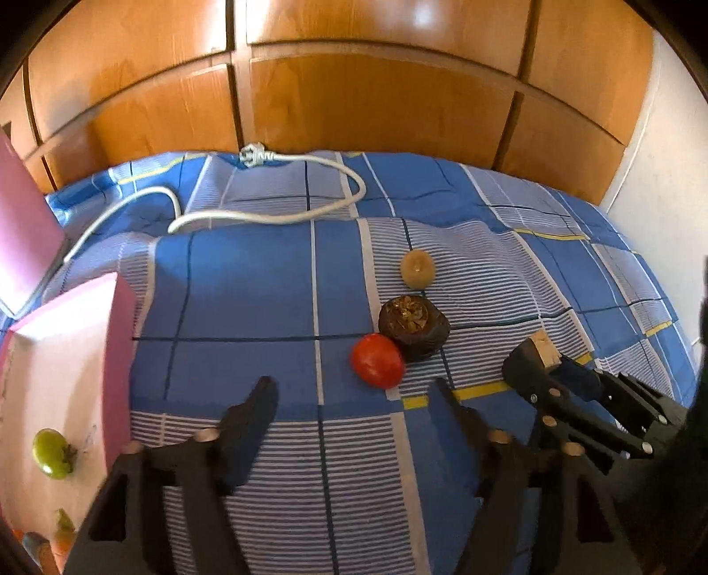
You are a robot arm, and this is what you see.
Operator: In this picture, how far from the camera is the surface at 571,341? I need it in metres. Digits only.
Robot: 0.166
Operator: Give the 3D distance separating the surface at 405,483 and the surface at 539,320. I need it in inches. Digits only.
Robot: 6.2
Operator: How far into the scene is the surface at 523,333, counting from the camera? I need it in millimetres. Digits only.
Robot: 172
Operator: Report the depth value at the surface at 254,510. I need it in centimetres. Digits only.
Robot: 9.9
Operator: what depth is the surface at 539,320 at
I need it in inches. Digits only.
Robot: 7.0
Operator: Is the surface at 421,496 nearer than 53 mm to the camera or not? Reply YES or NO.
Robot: NO
